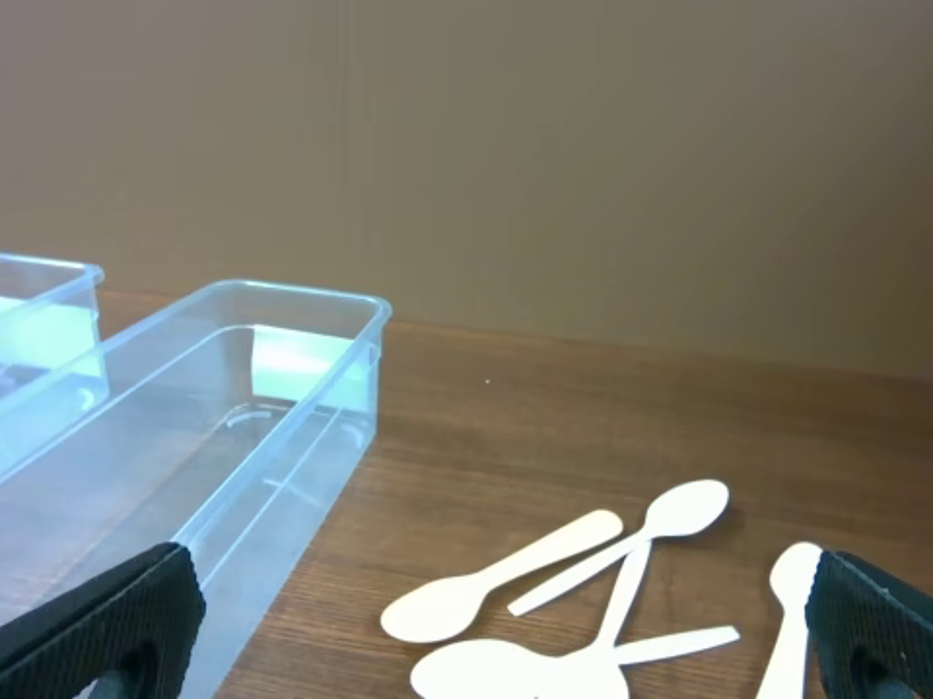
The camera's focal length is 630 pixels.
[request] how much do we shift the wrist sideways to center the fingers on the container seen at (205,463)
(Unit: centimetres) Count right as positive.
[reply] -19.8
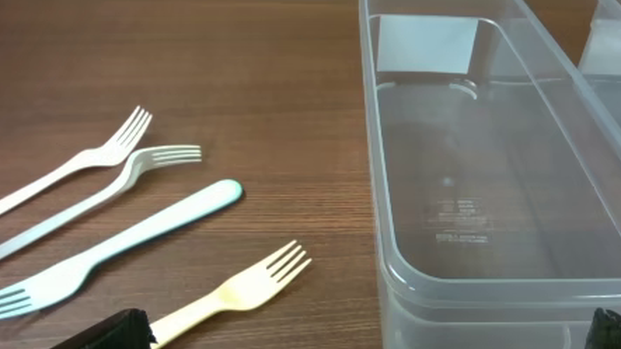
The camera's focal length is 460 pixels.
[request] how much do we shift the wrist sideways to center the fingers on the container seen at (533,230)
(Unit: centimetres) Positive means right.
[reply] 11.1
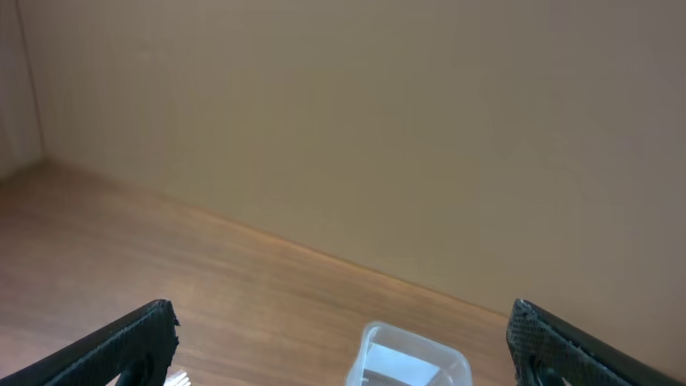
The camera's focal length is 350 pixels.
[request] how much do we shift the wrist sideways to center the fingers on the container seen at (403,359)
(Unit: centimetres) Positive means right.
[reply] 7.3
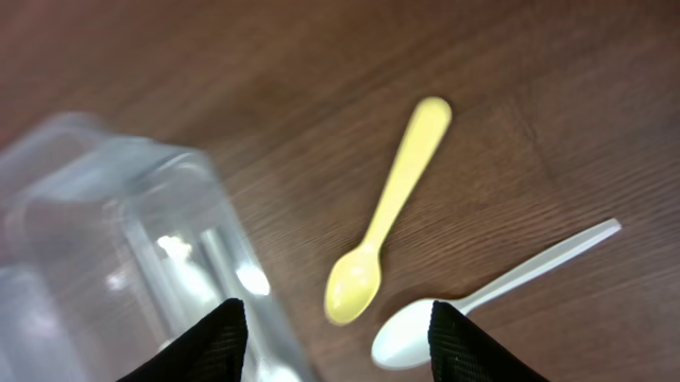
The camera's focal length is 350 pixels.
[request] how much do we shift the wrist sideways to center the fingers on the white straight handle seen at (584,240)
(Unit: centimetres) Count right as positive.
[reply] 14.7
